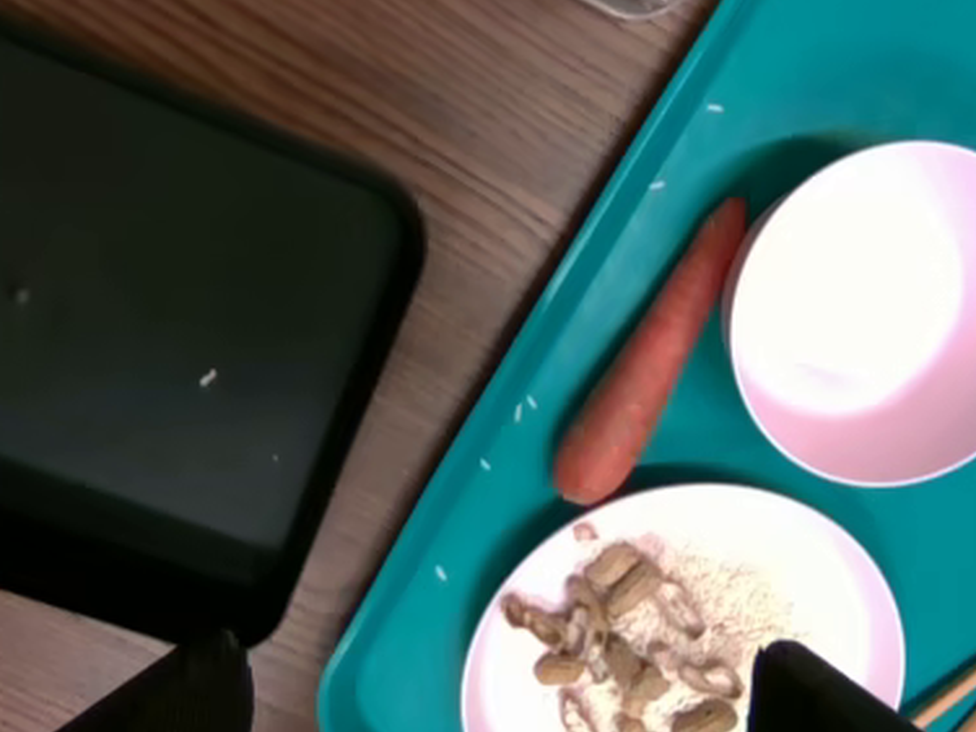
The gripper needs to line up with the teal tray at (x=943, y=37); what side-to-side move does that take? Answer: Approximately 16cm to the right.
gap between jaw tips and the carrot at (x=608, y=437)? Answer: Something like 22cm.
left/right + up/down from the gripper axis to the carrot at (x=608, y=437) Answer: Go 4cm to the right and 9cm down.
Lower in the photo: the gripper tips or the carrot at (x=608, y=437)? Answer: In the photo, the gripper tips appear lower than the carrot at (x=608, y=437).
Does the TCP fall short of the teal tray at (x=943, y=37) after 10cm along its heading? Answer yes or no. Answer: yes
